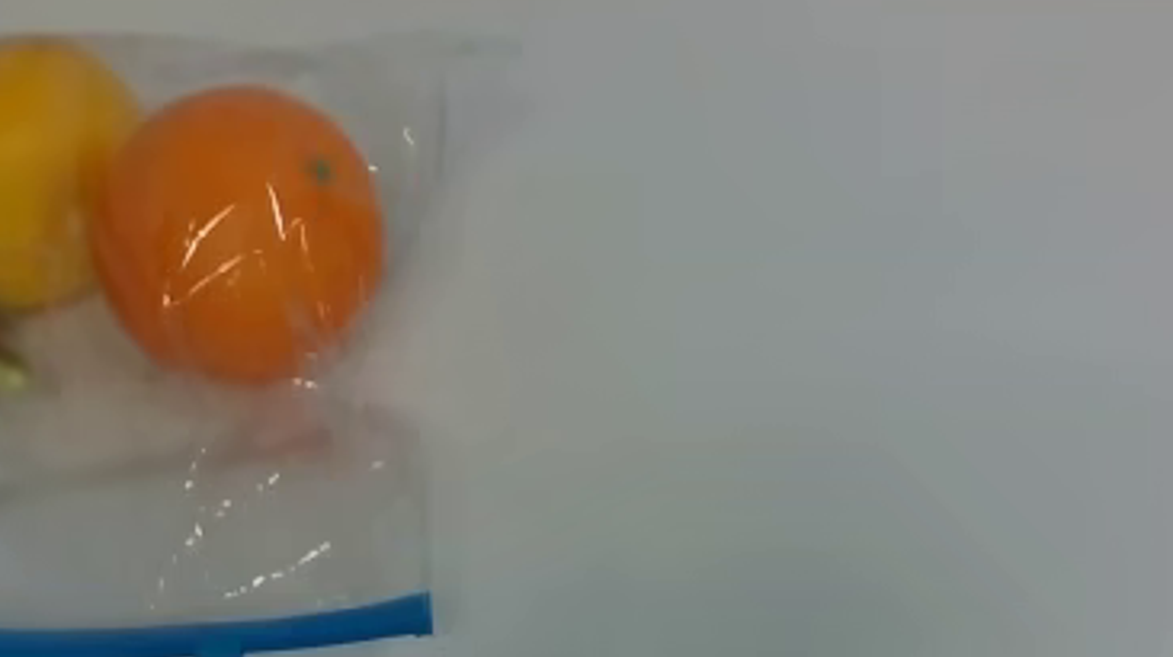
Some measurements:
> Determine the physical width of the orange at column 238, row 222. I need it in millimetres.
76 millimetres
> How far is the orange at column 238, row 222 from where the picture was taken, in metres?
0.484 metres
